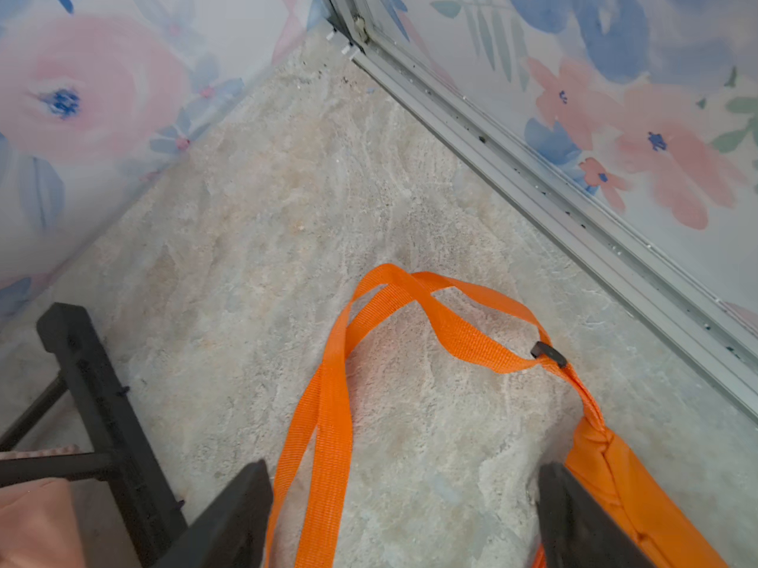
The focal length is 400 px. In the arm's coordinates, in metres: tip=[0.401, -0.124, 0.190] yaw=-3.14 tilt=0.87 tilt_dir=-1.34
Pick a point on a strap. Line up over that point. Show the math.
Strap: pixel (322, 413)
Where the gripper would land: (482, 450)
Error right in the image ≈ -0.107 m
Error up in the image ≈ 0.020 m
Image right, in the arm's axes = (cos(yaw), sin(yaw)) = (cos(-3.14), sin(-3.14)) = (-1.000, -0.002)
Image up, in the arm's axes = (-sin(yaw), cos(yaw)) = (0.002, -1.000)
Move = error right * image right + error up * image up = -0.107 * (-1.000, -0.002) + 0.020 * (0.002, -1.000) = (0.107, -0.020) m
Goal = tip + move = (0.401, -0.124) + (0.107, -0.020) = (0.508, -0.144) m
Distance to move = sqrt(0.107^2 + (-0.020)^2) = 0.109 m
Lined up to begin with (within 0.02 m)? 0.109 >= 0.02, so no
